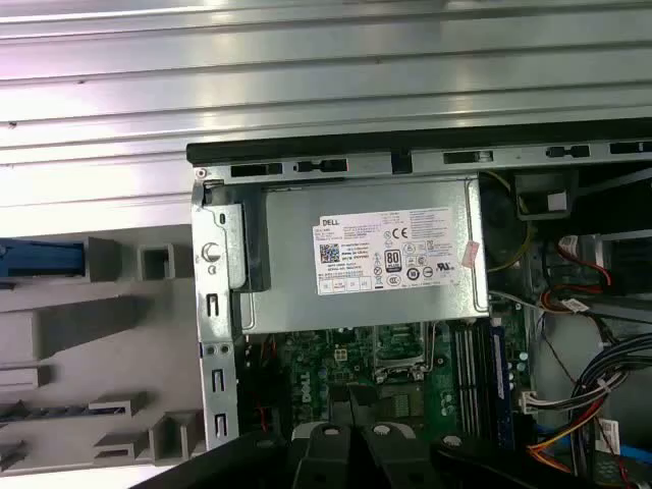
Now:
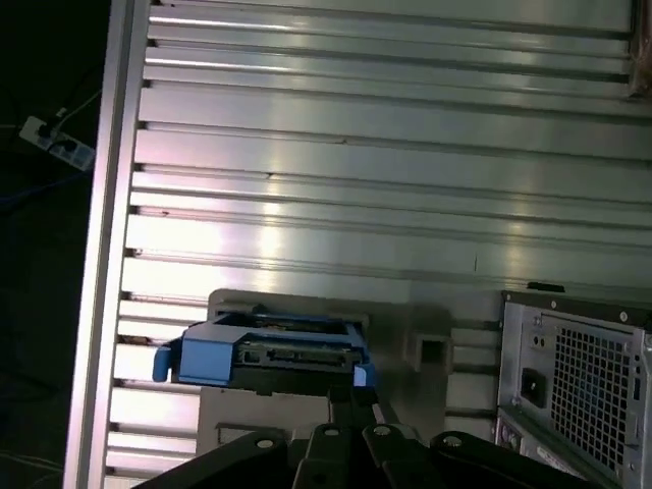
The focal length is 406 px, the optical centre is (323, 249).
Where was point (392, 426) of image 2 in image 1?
on the gripper
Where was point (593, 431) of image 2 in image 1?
hidden
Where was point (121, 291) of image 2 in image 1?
out of view
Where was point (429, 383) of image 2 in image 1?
[184, 298]
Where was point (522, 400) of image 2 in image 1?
hidden
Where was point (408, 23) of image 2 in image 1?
out of view
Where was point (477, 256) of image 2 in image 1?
hidden
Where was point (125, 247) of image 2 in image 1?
out of view
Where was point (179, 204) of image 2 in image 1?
out of view
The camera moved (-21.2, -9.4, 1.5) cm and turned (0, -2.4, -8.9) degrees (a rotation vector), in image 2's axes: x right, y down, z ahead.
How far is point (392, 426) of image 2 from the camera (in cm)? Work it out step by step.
Same point in image 1: it moves with the camera, so can't triangulate
Depth ≈ 11.8 cm
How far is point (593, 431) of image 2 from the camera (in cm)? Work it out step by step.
Same point in image 1: hidden, so can't triangulate
Depth ≈ 24.8 cm
